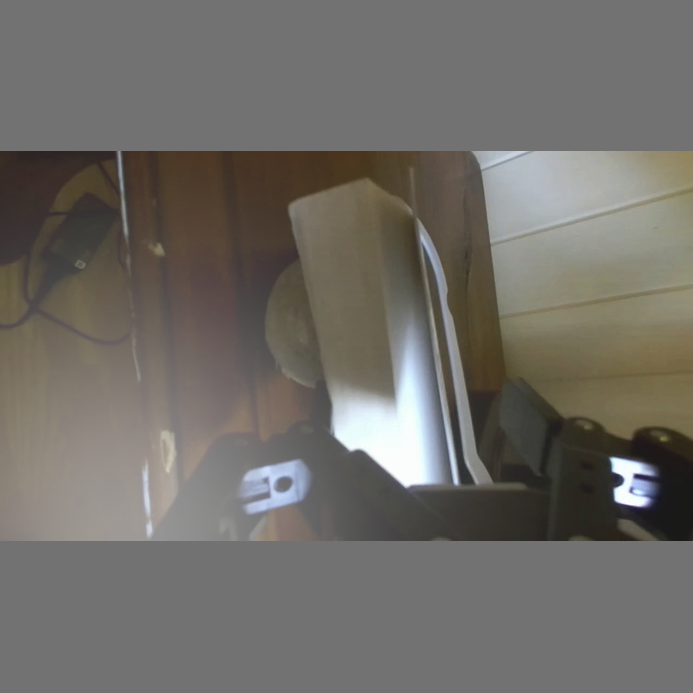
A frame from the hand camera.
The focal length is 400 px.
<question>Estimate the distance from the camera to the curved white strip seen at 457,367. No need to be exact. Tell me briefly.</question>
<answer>Roughly 27 cm from the viewpoint.</answer>
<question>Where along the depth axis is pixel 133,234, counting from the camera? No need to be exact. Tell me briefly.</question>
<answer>Roughly 13 cm from the viewpoint.</answer>
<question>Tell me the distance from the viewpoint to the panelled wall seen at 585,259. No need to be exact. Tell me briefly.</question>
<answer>About 38 cm.</answer>
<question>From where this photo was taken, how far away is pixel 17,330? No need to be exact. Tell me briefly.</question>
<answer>Roughly 51 cm.</answer>
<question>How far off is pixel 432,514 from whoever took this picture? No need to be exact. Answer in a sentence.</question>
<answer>Pixel 432,514 sits about 8 cm away.</answer>
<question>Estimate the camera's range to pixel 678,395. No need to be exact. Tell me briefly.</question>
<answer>Somewhere near 36 cm.</answer>
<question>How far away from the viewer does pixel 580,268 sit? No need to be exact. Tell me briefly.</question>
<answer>About 39 cm.</answer>
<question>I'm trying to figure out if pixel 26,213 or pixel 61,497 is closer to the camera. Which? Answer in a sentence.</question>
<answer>Pixel 26,213 is the nearer one.</answer>
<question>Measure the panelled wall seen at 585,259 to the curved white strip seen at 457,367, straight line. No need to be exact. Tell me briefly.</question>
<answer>Roughly 22 cm in a straight line.</answer>
